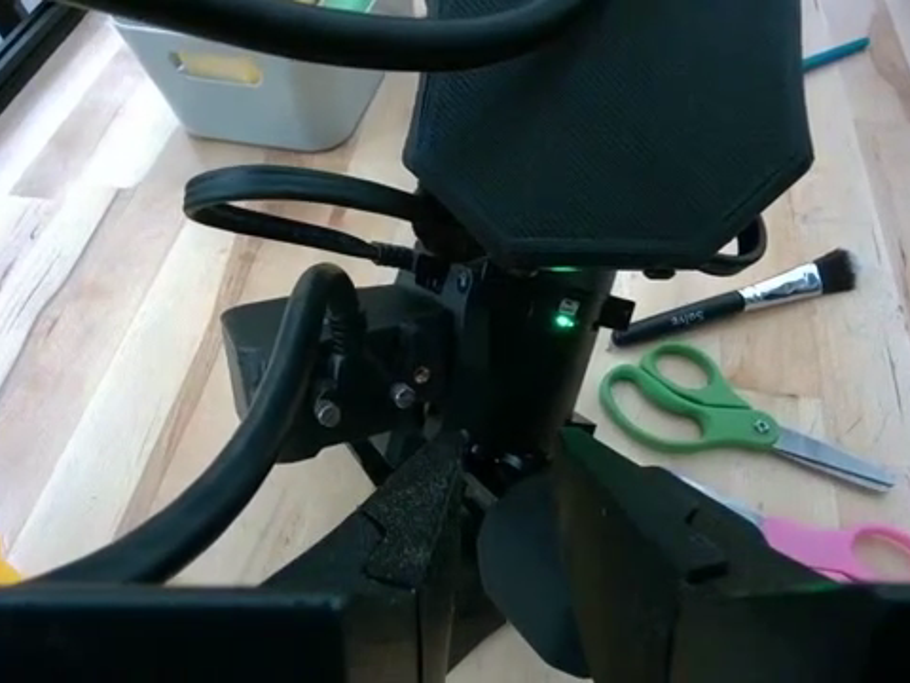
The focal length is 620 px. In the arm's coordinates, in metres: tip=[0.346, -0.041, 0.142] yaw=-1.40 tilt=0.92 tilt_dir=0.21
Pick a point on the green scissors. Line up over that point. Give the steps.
Green scissors: pixel (734, 425)
Spot straight below the gripper: (505, 522)
Gap right in the image ~ 0.106 m
Gap up in the image ~ 0.074 m
Image right, in the arm's axes = (cos(yaw), sin(yaw)) = (cos(-1.40), sin(-1.40)) = (0.170, -0.985)
Image up, in the arm's axes = (-sin(yaw), cos(yaw)) = (0.985, 0.170)
Move = gap right * image right + gap up * image up = 0.106 * (0.170, -0.985) + 0.074 * (0.985, 0.170) = (0.091, -0.092) m
Goal = tip + move = (0.346, -0.041) + (0.091, -0.092) = (0.437, -0.133) m
Length of the move = sqrt(0.091**2 + (-0.092)**2) = 0.129 m
Lined up before the move (within 0.02 m)? 0.129 >= 0.02, so no
